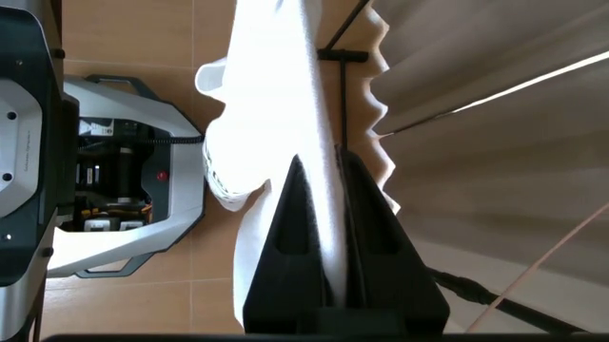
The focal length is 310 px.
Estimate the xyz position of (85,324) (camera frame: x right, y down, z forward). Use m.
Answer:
(-0.766, 0.536, 1.067)

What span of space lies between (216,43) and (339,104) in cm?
55.7

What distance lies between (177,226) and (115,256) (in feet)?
0.59

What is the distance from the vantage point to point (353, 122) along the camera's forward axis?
51.33 inches

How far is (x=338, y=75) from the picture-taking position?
1.30m

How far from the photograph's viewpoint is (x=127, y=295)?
110.5 centimetres

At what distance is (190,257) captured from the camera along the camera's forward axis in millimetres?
1163

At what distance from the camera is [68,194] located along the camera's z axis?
41.6 centimetres

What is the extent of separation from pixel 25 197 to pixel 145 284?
92.9cm

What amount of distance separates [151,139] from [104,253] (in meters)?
0.35

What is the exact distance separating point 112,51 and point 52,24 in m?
0.92

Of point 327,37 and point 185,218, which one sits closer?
point 185,218

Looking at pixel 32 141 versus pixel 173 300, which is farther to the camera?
pixel 173 300

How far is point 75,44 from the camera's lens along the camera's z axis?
3.600 ft

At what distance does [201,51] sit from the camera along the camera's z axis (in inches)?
47.68

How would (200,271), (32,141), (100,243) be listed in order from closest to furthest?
1. (32,141)
2. (100,243)
3. (200,271)

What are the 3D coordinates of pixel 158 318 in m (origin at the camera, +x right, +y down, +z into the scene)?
(-0.533, 0.542, 1.126)

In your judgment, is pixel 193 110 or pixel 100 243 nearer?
pixel 100 243

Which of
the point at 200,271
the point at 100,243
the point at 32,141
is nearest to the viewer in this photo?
the point at 32,141

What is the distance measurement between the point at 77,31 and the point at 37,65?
1002mm

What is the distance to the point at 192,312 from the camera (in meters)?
1.15

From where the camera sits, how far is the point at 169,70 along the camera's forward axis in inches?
46.52

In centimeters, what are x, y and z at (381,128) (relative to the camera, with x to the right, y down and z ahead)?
(33.7, -18.9, 131.3)
